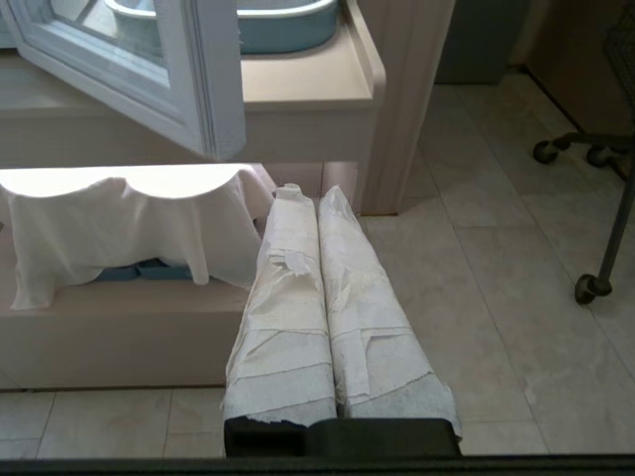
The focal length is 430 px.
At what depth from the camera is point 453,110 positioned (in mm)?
2095

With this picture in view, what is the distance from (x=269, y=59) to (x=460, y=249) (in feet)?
3.81

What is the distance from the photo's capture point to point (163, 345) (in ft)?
3.23

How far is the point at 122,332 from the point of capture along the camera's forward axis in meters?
0.93

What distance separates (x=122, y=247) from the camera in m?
0.84

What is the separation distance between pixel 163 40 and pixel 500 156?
1.80 metres

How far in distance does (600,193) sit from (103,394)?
76.45 inches

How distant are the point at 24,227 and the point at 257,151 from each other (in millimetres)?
539

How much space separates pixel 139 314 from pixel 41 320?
216mm

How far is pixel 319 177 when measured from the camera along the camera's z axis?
1.10 m

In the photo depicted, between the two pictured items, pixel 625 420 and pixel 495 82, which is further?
pixel 495 82

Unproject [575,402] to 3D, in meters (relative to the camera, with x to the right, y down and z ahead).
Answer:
(0.711, 0.458, 1.256)

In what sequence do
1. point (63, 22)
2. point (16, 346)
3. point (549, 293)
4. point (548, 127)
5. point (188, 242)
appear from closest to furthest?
point (63, 22)
point (188, 242)
point (16, 346)
point (549, 293)
point (548, 127)

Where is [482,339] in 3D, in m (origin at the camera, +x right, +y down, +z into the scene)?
(0.497, 0.310, 1.357)

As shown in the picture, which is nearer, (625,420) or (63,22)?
(63,22)

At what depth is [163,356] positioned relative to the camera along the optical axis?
3.362 ft

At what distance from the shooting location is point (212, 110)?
1.216 feet

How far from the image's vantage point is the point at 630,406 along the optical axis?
4.145ft

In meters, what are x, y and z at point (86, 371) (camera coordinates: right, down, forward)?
(-0.599, 0.346, 1.057)

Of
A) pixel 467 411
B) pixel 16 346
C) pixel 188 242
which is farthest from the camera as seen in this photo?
pixel 467 411

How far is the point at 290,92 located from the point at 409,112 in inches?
35.17

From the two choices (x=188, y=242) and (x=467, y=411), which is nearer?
(x=188, y=242)

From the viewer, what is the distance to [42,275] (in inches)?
33.78
